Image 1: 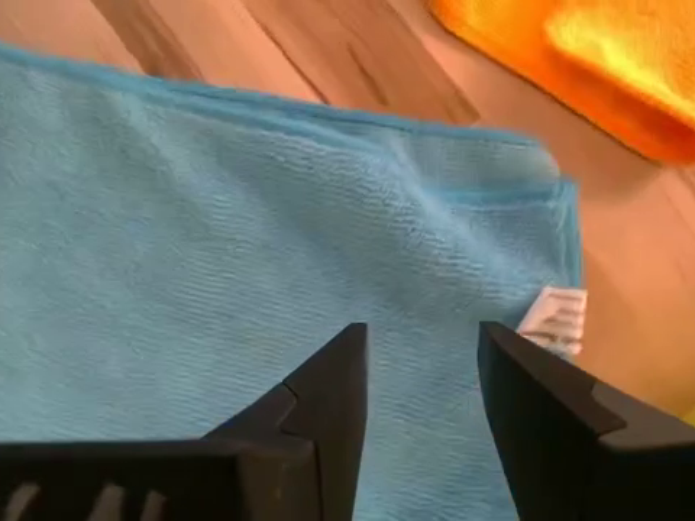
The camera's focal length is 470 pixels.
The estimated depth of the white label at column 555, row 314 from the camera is 156 mm.
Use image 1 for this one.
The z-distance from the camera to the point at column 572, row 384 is 71 mm.
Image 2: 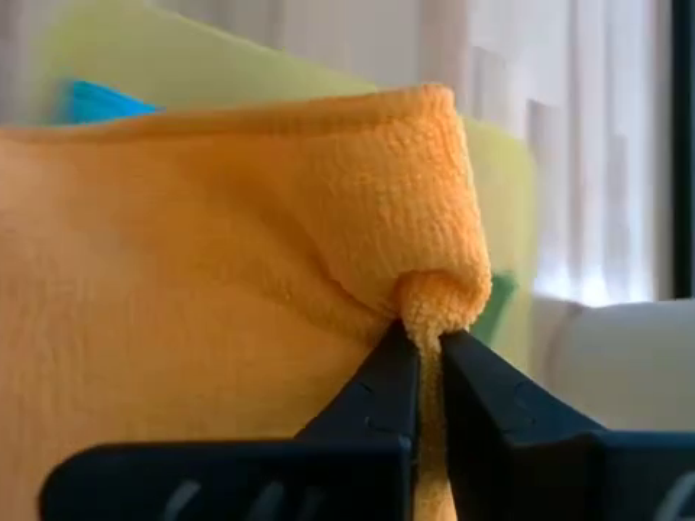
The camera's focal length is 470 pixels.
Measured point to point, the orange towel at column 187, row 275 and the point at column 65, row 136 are 52 mm apart.
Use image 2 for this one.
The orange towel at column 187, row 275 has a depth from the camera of 125 mm.
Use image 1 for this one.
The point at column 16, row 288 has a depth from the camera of 172 mm.
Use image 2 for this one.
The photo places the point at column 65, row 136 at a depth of 133 mm.
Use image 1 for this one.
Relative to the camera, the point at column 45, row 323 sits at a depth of 170 mm.
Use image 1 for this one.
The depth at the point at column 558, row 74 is 162 mm.
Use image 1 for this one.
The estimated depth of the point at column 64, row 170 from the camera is 175 mm.
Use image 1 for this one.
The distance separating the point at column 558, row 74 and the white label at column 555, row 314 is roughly 86 mm.
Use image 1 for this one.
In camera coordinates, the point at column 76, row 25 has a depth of 180 mm.
